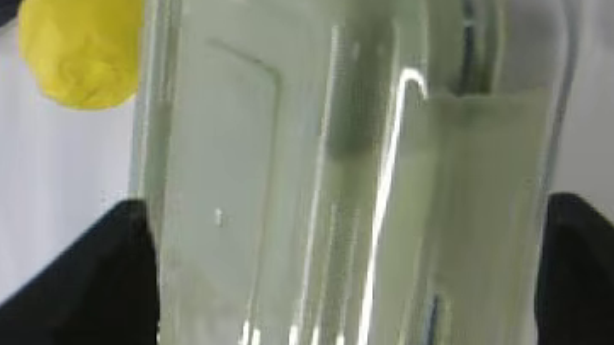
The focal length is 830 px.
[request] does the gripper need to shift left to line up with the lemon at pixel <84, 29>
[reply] Yes.
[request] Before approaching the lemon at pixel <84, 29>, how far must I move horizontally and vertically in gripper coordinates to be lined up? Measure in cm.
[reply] Left 8.5 centimetres, down 3.0 centimetres.
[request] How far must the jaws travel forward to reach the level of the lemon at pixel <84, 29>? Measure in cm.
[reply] 16.9 centimetres.
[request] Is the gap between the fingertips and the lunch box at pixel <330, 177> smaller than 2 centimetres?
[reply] No.
